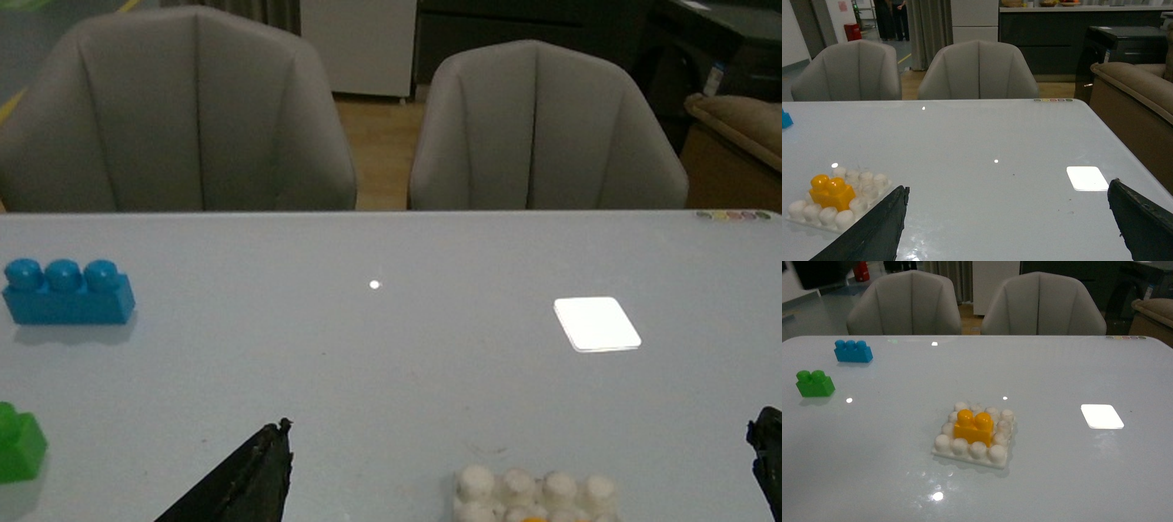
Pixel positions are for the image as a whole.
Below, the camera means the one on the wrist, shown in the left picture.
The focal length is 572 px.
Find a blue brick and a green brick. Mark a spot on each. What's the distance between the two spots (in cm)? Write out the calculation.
Blue brick: at (69, 293), depth ≈ 51.1 cm
Green brick: at (16, 443), depth ≈ 38.7 cm
Gap in the image plane ≈ 11.4 cm
Depth gap = 51.1 - 38.7 = 12.4 cm
Distance = √(gap in the image plane² + depth gap²) = √(11.4² + 12.4²) = 16.8 cm
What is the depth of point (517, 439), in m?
0.496
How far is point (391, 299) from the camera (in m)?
0.637
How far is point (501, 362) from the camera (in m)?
0.573
